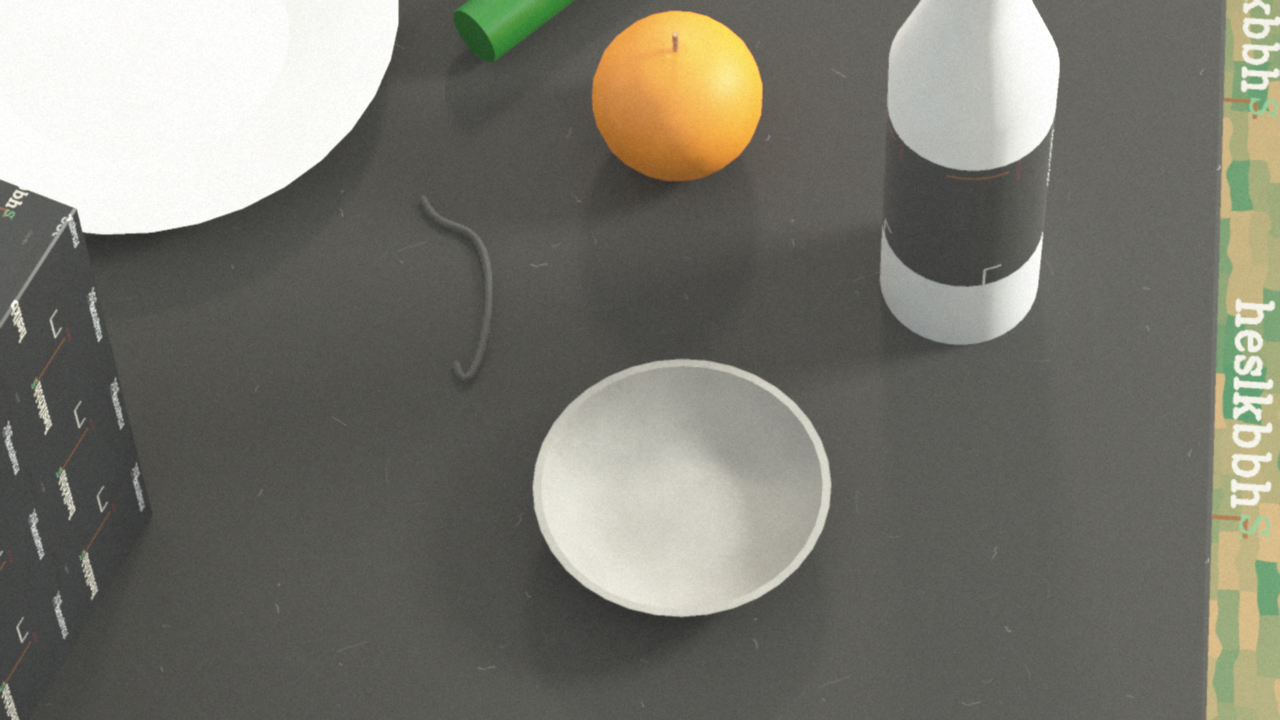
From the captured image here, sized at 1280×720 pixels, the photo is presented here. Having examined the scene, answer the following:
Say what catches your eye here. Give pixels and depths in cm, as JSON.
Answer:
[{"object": "bowl", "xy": [682, 487], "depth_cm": 155.3}]

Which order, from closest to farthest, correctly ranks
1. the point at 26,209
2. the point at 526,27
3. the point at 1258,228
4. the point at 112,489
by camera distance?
1. the point at 26,209
2. the point at 112,489
3. the point at 526,27
4. the point at 1258,228

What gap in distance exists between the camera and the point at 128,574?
1.54 m

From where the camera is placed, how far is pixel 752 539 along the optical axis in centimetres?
154.1

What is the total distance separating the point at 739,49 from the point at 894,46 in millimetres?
127

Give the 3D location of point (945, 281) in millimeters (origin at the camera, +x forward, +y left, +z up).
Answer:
(1553, -113, 29)

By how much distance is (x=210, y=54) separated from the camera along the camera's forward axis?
1.66 metres

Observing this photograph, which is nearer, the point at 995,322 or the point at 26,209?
the point at 26,209

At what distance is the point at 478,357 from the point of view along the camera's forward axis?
1.59 meters

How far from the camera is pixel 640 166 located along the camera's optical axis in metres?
1.60

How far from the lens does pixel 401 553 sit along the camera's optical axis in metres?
1.55

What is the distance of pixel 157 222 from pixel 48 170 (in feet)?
0.18

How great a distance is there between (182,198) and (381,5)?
11.5 centimetres

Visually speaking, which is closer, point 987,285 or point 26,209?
point 26,209

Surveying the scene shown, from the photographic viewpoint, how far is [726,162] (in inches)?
63.34

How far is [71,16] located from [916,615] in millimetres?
426

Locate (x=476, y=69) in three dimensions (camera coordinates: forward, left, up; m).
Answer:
(1.662, 0.064, 0.115)

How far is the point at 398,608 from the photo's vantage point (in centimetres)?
153.4
